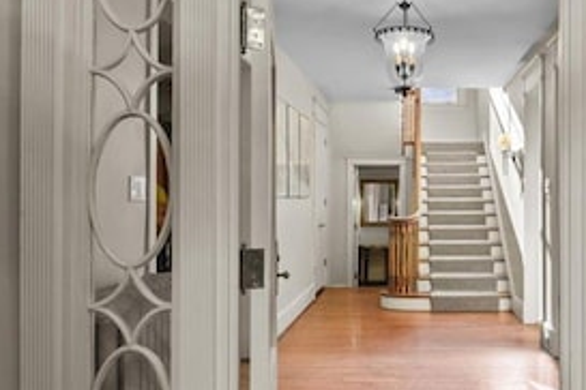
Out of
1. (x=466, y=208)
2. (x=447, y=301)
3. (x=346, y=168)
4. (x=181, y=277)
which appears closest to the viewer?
(x=181, y=277)

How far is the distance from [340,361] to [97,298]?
357 cm

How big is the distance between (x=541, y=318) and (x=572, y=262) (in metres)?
5.11

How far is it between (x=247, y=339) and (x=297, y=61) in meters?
5.88

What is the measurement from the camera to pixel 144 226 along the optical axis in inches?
91.8

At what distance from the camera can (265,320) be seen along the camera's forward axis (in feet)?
7.58

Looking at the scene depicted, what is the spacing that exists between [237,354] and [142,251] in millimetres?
440

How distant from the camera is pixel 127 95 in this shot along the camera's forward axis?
7.34ft

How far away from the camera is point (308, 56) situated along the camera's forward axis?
755 centimetres

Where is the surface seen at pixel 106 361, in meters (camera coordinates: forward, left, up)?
(2.24, 0.53, -0.49)

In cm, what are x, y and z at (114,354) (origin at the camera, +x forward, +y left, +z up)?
(223, 50, -47)

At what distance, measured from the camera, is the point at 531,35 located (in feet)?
19.7

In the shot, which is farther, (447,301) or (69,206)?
(447,301)

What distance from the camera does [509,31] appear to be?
5.88 metres

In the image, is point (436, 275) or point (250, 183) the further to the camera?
point (436, 275)

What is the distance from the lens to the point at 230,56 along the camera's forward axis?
7.04ft

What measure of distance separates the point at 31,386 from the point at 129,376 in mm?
258

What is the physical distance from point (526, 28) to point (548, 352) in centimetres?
270

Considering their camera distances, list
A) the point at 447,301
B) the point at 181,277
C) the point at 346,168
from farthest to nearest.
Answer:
1. the point at 346,168
2. the point at 447,301
3. the point at 181,277

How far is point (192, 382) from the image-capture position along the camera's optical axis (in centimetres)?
212

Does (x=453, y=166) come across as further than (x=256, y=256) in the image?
Yes

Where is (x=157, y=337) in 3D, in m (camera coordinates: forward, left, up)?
(2.23, 0.38, -0.42)

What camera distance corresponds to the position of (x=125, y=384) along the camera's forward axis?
88.9 inches
